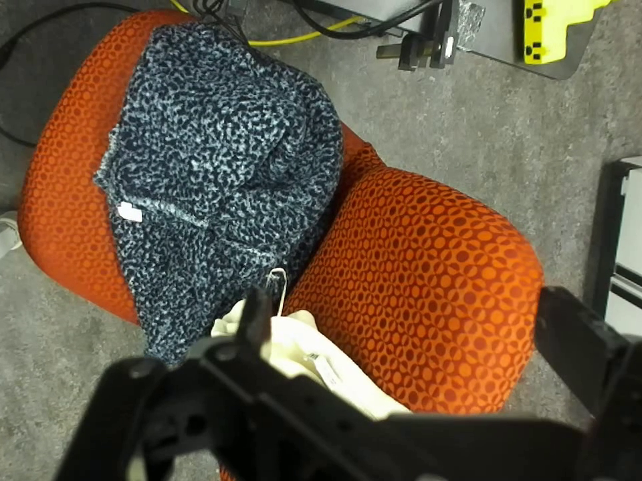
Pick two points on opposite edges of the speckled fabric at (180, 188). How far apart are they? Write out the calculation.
True span ≈ 36.0 cm
Opposite edges: (102, 159), (318, 240)
Span in pixels = √((318 - 102)² + (240 - 159)²) = 231 px
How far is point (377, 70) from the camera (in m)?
1.298
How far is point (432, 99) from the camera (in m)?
1.344
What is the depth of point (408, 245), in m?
0.548
